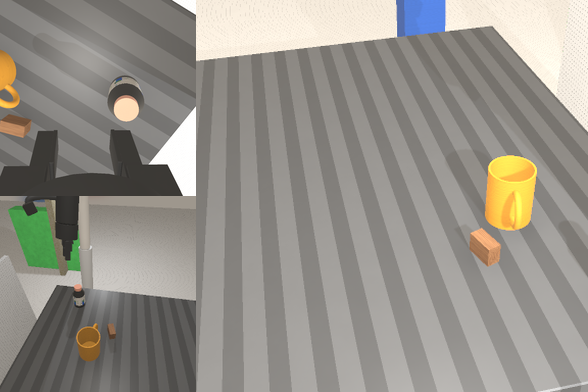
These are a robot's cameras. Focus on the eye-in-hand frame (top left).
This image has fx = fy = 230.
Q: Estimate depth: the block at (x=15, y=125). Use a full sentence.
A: In camera coordinates, the block at (x=15, y=125) has a depth of 38.4cm.
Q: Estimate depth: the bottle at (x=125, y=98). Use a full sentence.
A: In camera coordinates, the bottle at (x=125, y=98) has a depth of 28.4cm.
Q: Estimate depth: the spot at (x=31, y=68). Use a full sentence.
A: In camera coordinates, the spot at (x=31, y=68) has a depth of 38.8cm.
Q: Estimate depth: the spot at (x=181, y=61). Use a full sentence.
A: In camera coordinates, the spot at (x=181, y=61) has a depth of 36.5cm.
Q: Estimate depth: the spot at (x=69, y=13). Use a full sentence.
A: In camera coordinates, the spot at (x=69, y=13) has a depth of 35.9cm.
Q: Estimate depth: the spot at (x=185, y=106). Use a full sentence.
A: In camera coordinates, the spot at (x=185, y=106) has a depth of 38.3cm.
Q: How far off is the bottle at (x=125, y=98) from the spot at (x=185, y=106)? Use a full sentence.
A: Between the spot at (x=185, y=106) and the bottle at (x=125, y=98), the distance is 14.5cm.
